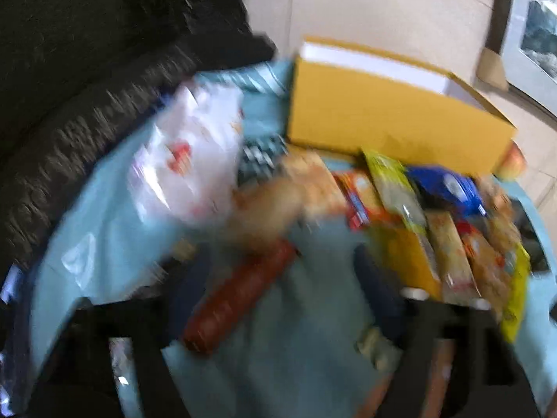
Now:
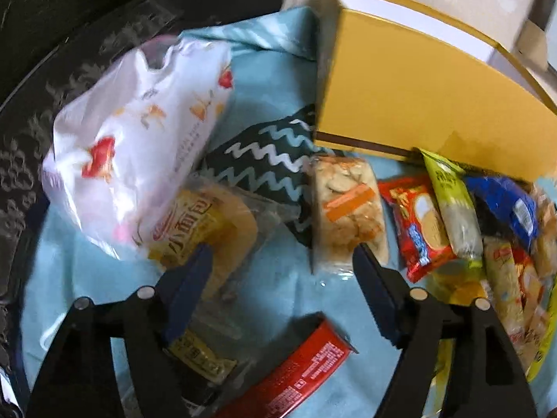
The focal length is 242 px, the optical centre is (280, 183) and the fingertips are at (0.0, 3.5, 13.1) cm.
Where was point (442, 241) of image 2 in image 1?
[377, 205]
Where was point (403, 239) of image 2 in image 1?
[348, 205]
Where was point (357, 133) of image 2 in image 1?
[317, 140]
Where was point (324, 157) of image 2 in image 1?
[293, 156]
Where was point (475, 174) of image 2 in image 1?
[413, 165]
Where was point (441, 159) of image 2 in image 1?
[382, 156]
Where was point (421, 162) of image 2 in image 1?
[363, 156]
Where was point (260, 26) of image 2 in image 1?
[255, 72]
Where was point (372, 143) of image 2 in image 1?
[328, 146]
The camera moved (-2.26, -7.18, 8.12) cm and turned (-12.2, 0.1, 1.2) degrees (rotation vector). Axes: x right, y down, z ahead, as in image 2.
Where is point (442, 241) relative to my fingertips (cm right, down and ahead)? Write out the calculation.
In image 1: (377, 205)
Lens distortion: too large to triangulate
Depth ≈ 14.6 cm
Right of the camera ≈ 12.0 cm
Down from the camera ≈ 4.3 cm
From the fingertips = (right, down, depth) - fingertips = (12.0, 4.3, 14.6) - (0.0, 3.5, 13.1) = (12.0, 0.8, 1.5) cm
Between the fingers? no
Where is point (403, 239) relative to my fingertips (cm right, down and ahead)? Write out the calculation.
In image 1: (348, 205)
Lens distortion: too large to triangulate
Depth ≈ 15.7 cm
Right of the camera ≈ 9.0 cm
Down from the camera ≈ 4.1 cm
From the fingertips = (right, down, depth) - fingertips = (9.0, 4.1, 15.7) - (0.0, 3.5, 13.1) = (9.0, 0.6, 2.6) cm
Between the fingers? no
